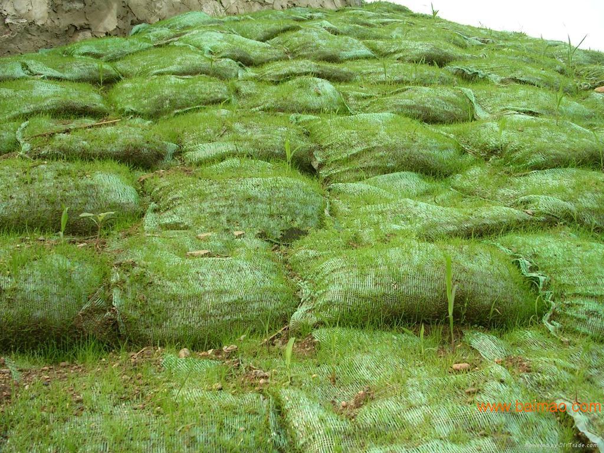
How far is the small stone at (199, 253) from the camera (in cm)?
253.7
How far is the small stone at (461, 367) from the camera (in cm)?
194.7
